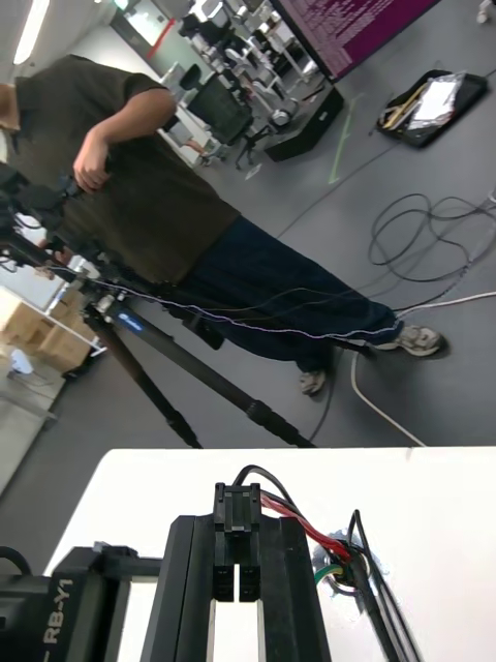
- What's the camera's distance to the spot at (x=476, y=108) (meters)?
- I'd say 1.811 meters.
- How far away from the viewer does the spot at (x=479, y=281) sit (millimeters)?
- I'd estimate 1272 millimeters.
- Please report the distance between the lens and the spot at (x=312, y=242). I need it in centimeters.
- About 226.3 centimeters from the camera.
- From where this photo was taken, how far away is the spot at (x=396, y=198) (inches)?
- Depth: 74.3 inches.
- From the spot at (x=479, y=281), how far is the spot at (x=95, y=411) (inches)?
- ~127.1 inches
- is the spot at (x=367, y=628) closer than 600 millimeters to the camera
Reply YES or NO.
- YES.
